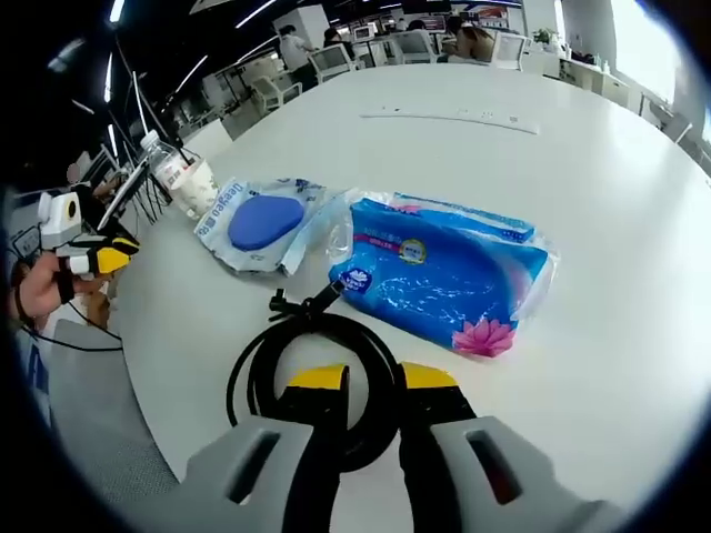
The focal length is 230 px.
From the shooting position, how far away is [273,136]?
17.30 inches

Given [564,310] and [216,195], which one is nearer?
[564,310]

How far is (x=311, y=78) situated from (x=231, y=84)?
2.536m

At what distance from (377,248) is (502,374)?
0.389ft

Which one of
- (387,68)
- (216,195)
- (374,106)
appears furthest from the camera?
(387,68)

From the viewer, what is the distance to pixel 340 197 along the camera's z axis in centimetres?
19.7

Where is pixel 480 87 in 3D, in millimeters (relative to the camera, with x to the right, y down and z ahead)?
(257, -389, 375)

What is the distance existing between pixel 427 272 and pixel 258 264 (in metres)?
0.138

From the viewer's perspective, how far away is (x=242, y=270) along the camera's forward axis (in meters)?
0.193

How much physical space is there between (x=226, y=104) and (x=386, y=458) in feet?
18.603

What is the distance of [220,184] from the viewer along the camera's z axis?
0.370 m

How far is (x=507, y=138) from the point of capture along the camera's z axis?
23.6cm

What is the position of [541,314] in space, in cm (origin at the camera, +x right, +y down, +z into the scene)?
(11.4, 3.6, 11.9)

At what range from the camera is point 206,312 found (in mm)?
193

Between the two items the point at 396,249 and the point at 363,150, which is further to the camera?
the point at 363,150

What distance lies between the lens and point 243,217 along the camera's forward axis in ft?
0.808

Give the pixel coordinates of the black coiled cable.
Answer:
(381, 402)

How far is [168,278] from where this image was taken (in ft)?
0.827
